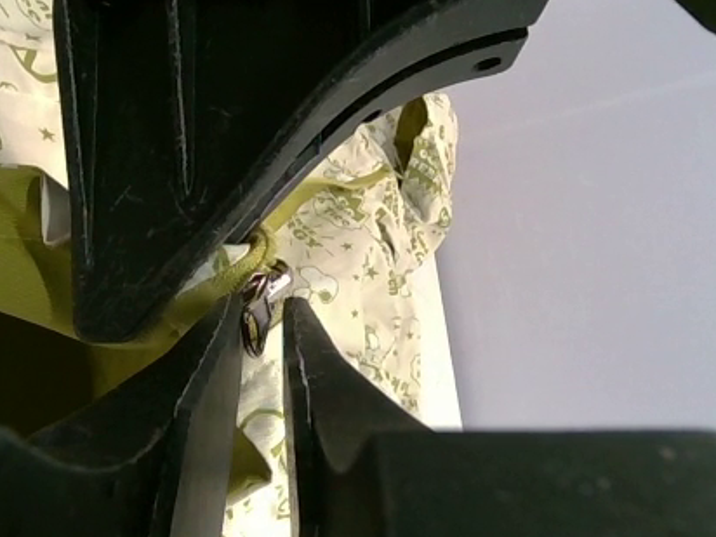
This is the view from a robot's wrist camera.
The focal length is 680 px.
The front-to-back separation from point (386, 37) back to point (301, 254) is 38.8 centimetres.
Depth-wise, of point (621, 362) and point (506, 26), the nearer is point (506, 26).
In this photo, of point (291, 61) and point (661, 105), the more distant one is point (661, 105).
